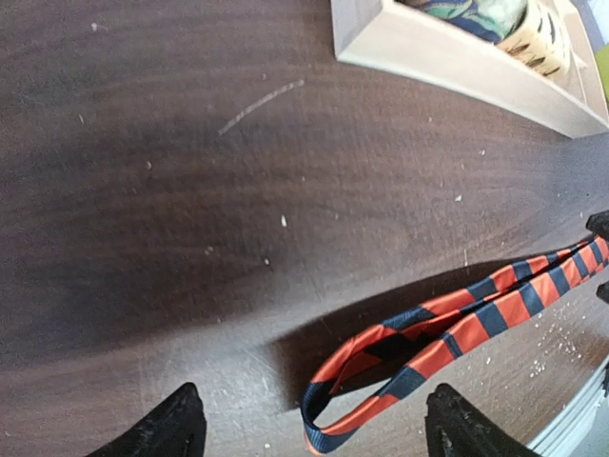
1. Could you check if point <344, 100> is closer to the camera than 40 cm? Reply YES or NO.
YES
2. So how far away from us is point <380, 170> in this picture? Reply in plain English.
Close to 18 cm.
3. What distance is point <108, 93> from the camera at? Reply in plain English.
The depth is 13 cm.
4. Need to know if point <65, 54> is further from the camera than point <591, 281>. Reply YES or NO.
NO
5. I want to know how far point <247, 39> is from the camera. Reply in plain English.
I'd say 15 cm.
